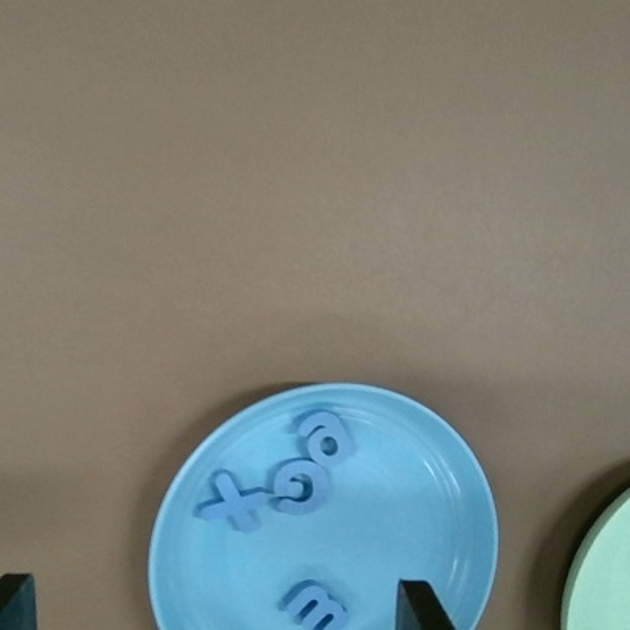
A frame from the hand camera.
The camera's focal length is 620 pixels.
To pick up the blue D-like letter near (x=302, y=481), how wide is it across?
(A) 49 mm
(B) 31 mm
B

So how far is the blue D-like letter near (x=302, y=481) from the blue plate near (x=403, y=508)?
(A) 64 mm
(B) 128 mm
A

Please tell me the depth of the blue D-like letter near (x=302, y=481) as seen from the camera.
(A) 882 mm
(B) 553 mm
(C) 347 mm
C

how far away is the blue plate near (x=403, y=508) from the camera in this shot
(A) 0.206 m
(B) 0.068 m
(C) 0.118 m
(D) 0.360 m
D

